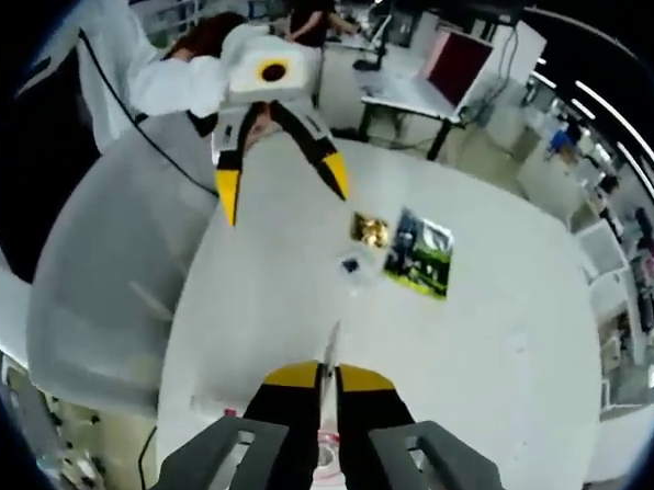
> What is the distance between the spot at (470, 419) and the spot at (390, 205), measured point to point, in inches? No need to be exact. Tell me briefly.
The spot at (470, 419) and the spot at (390, 205) sit about 16 inches from each other.
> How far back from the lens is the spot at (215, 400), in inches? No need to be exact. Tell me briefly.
From the lens, the spot at (215, 400) is about 8 inches away.
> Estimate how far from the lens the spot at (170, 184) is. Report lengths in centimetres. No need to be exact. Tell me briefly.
From the viewpoint of this photo, the spot at (170, 184) is 32 centimetres away.
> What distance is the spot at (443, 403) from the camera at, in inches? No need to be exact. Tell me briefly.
The spot at (443, 403) sits 10 inches from the camera.
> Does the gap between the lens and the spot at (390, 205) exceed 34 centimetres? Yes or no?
Yes.
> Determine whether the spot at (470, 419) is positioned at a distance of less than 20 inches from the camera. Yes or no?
Yes.
